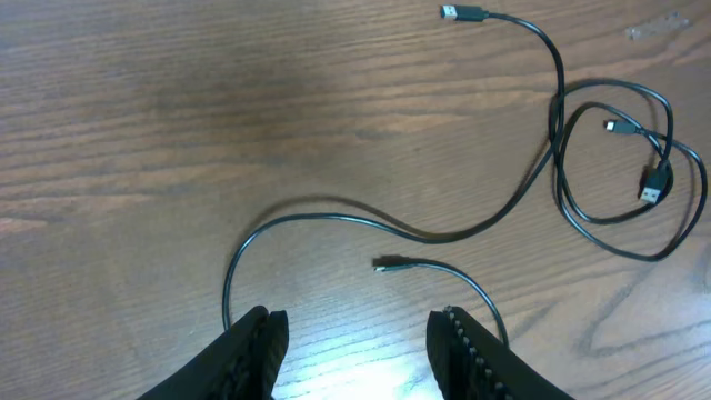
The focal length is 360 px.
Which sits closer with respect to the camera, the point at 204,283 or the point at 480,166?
the point at 204,283

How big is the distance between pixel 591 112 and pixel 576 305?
0.184 meters

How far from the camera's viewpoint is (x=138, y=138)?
0.278 meters

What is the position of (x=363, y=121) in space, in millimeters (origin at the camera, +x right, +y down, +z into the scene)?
(5, -67, 310)

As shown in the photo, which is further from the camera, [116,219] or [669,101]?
[669,101]

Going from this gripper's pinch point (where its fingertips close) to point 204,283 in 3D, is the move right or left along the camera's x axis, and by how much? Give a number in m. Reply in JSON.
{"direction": "left", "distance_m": 0.115}

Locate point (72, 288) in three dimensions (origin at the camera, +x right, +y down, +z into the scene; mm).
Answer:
(-205, 63, 256)

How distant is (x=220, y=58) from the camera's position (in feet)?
0.977

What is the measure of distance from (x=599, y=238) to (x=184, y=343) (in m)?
0.363

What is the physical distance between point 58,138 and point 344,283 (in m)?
0.244

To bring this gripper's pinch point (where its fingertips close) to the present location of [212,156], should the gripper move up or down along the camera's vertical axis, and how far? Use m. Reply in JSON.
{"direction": "up", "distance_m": 0.069}

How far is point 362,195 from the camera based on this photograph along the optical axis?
30.1cm

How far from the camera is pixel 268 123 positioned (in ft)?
0.973

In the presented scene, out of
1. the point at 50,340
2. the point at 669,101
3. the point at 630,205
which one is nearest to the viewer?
the point at 50,340

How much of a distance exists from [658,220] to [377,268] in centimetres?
28.1

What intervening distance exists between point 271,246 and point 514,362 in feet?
0.779

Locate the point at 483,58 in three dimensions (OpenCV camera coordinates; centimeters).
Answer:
(11.8, -13.3, 33.8)

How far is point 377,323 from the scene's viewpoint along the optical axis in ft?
0.943

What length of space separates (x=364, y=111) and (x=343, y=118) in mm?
20

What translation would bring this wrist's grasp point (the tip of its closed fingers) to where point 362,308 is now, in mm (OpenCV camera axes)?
(4, 52, 192)

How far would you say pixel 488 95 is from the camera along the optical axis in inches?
13.13

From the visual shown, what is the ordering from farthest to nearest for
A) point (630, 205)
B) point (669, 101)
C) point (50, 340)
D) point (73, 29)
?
point (669, 101) → point (630, 205) → point (73, 29) → point (50, 340)

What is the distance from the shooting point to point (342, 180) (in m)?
0.300

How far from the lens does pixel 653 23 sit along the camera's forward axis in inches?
14.87

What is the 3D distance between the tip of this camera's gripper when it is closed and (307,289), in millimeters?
195

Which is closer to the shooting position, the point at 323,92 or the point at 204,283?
the point at 204,283

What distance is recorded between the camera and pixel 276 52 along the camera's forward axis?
1.004 ft
